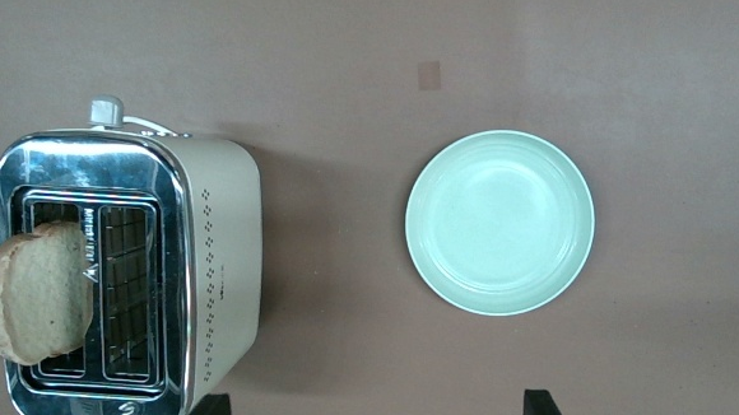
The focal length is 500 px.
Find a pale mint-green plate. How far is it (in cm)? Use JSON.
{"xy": [500, 218], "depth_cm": 53.7}
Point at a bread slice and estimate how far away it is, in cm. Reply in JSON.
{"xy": [46, 307], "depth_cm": 36.4}
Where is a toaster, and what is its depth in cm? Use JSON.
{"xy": [162, 201], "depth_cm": 36.6}
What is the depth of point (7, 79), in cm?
54.0
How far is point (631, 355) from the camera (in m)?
0.561
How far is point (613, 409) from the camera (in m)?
0.570
